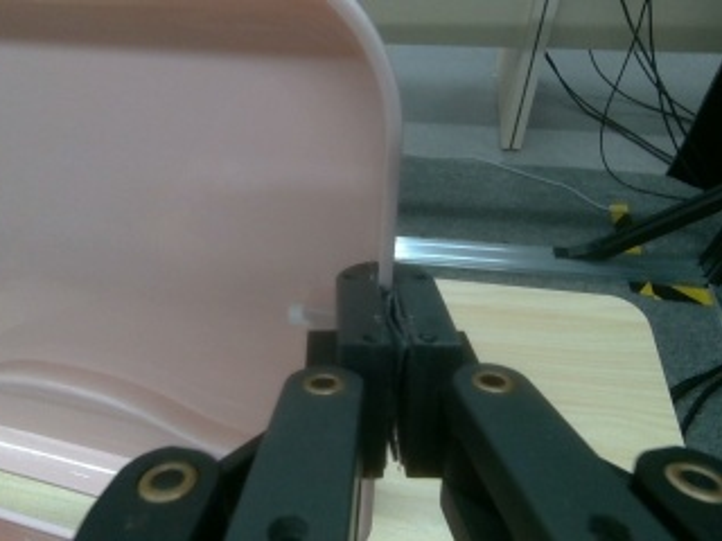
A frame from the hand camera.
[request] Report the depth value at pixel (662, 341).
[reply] Around 42.4 in.
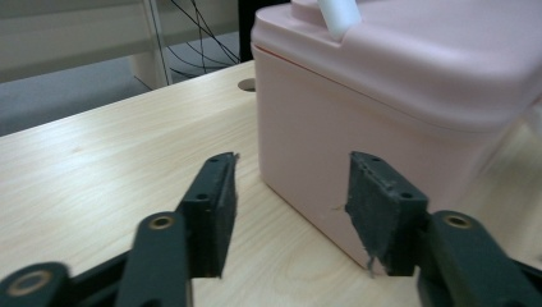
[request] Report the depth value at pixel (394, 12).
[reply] Around 6.1 in.
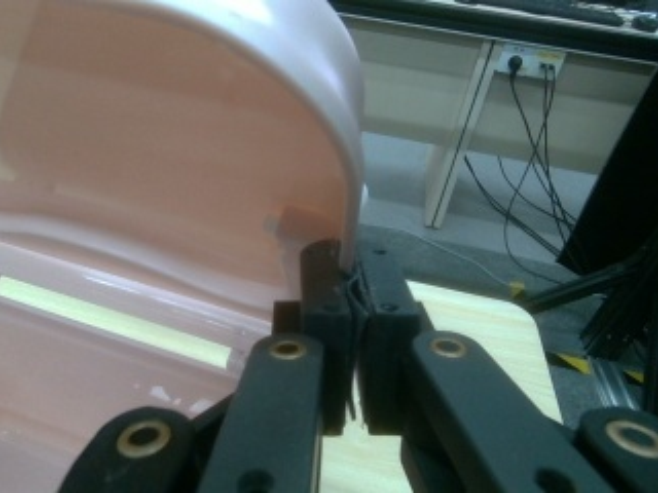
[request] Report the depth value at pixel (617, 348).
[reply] Around 48.4 in.
